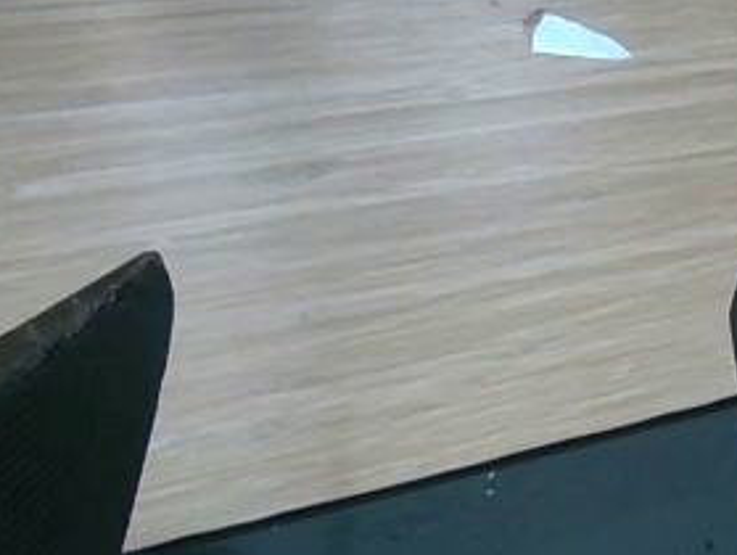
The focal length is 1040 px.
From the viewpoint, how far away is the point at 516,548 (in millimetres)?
379

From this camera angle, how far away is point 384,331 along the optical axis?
0.33 m

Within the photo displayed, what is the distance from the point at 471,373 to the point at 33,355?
0.25 metres

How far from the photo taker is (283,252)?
309 mm

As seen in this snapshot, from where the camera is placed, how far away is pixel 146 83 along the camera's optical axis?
27.8 cm

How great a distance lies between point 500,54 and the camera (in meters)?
0.30

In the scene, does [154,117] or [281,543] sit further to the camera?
[281,543]

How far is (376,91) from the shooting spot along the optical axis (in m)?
0.30

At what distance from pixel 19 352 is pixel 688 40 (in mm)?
266

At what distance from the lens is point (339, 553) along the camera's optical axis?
0.36 meters

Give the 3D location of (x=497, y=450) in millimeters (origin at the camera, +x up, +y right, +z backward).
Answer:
(-58, 45, -362)

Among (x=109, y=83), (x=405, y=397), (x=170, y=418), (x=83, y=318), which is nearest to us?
(x=83, y=318)

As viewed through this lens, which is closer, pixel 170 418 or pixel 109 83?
pixel 109 83

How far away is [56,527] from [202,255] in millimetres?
192

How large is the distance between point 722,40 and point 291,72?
14.4cm

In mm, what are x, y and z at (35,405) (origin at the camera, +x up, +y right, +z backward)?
(-12, -32, -107)

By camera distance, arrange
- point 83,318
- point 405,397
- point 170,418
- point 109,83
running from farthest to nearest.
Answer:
point 405,397 → point 170,418 → point 109,83 → point 83,318

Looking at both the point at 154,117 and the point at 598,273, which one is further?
the point at 598,273

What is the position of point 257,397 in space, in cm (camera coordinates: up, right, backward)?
(-3.5, -3.3, -32.6)

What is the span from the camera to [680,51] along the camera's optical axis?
1.060ft

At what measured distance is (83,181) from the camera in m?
0.28

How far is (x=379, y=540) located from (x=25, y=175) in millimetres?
168
